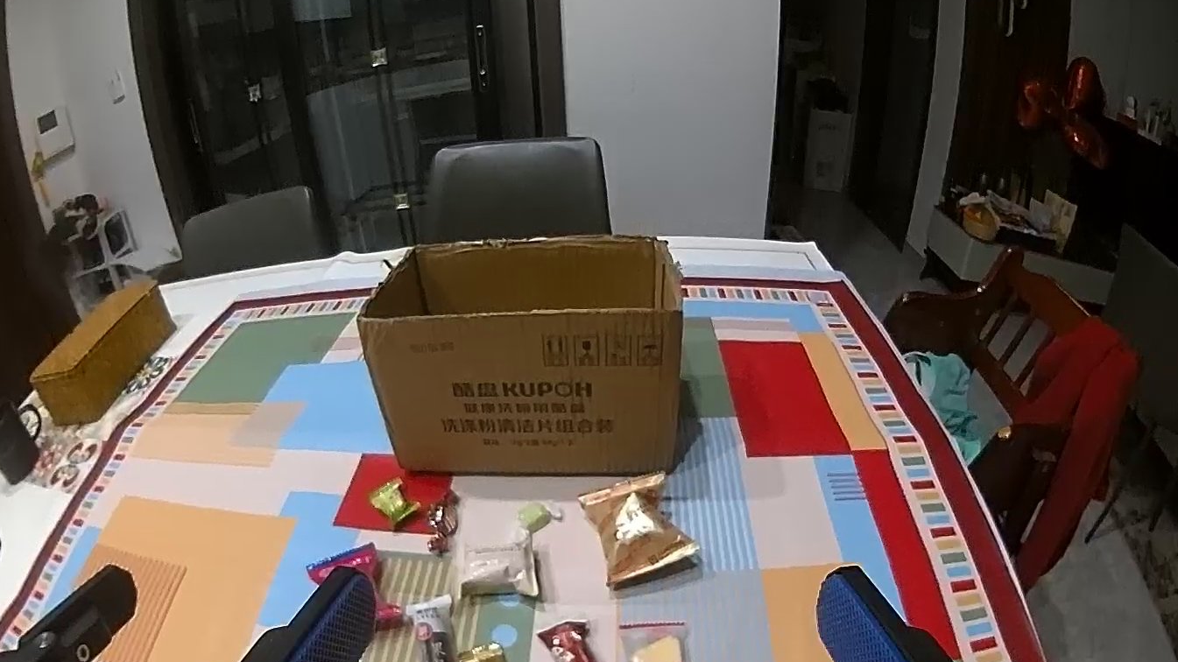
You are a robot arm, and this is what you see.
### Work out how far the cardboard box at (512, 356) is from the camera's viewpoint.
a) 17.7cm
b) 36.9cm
b

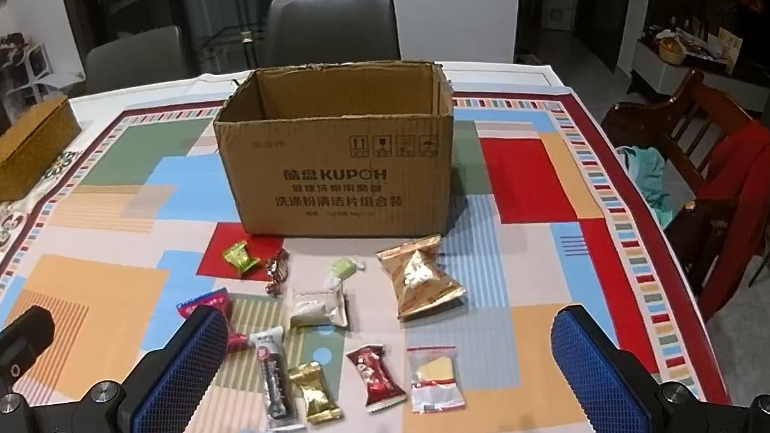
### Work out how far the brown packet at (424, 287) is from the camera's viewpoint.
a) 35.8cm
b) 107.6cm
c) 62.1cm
a

